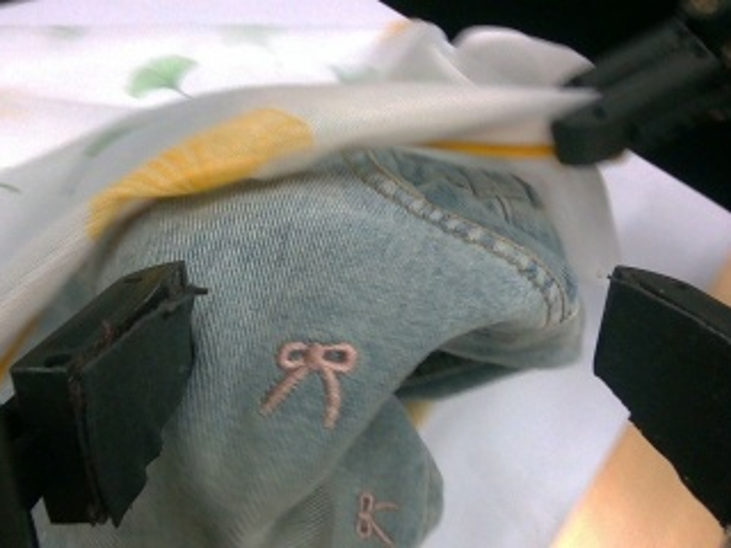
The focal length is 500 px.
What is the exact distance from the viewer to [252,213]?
0.098 m

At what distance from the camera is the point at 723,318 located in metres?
0.074

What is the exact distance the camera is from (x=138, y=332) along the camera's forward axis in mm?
71

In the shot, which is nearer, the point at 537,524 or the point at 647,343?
the point at 647,343

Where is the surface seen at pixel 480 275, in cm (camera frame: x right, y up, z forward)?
(2.4, 0.0, 10.5)

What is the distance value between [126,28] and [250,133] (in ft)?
1.105

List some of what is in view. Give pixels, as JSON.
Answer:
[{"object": "denim", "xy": [403, 387]}]

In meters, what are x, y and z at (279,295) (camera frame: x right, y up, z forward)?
(-0.016, -0.004, 0.094)

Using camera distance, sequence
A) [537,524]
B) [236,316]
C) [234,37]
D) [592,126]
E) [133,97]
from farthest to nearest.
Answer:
[234,37]
[133,97]
[537,524]
[592,126]
[236,316]

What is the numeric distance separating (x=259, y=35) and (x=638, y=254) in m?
0.306

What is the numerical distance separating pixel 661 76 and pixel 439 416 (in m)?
0.161

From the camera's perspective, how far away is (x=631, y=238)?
1.070ft

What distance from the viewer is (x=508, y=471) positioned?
0.224 m

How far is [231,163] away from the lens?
9.8 cm

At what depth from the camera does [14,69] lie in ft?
1.025

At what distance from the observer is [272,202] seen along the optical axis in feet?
0.322

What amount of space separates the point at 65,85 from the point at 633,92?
0.329 meters

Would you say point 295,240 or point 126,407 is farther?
point 295,240
